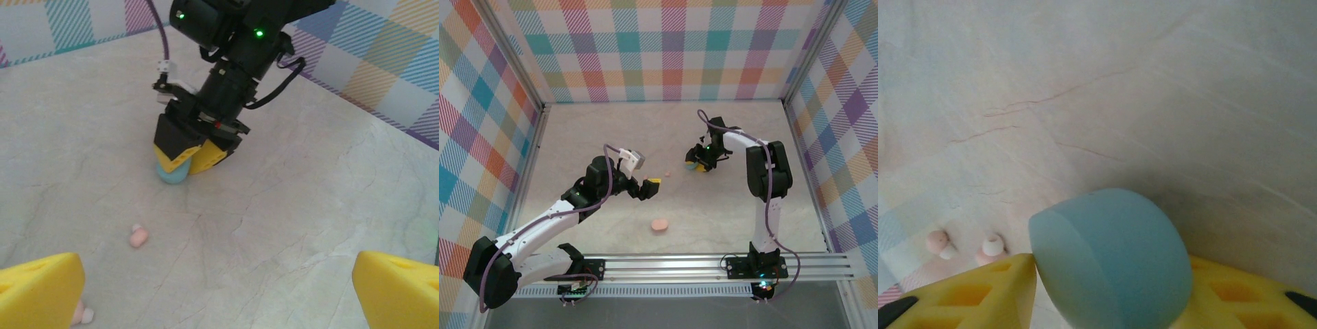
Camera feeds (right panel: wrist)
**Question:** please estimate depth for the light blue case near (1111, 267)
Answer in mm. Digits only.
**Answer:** 58

